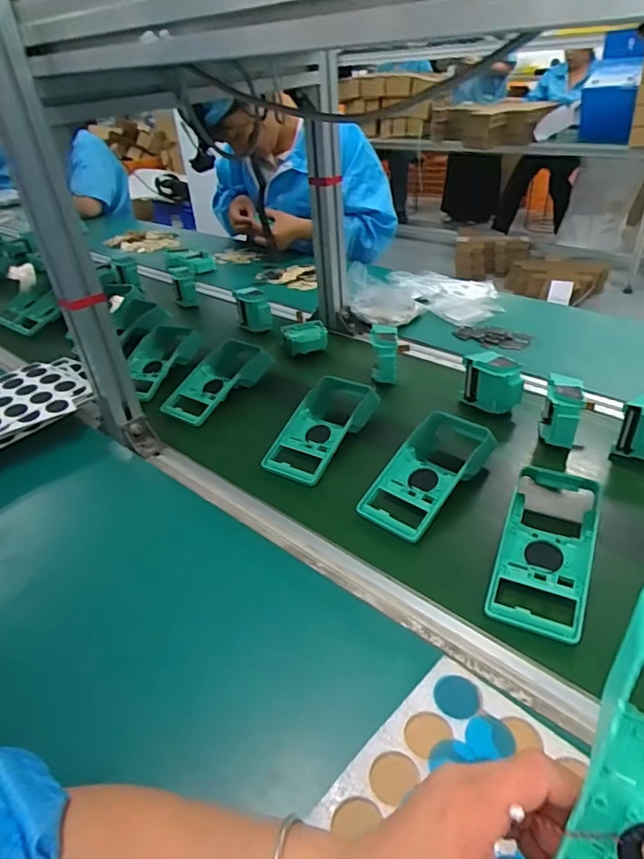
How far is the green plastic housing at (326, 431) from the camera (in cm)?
71.9
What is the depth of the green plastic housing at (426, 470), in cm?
62.6
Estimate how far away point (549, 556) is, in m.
0.502
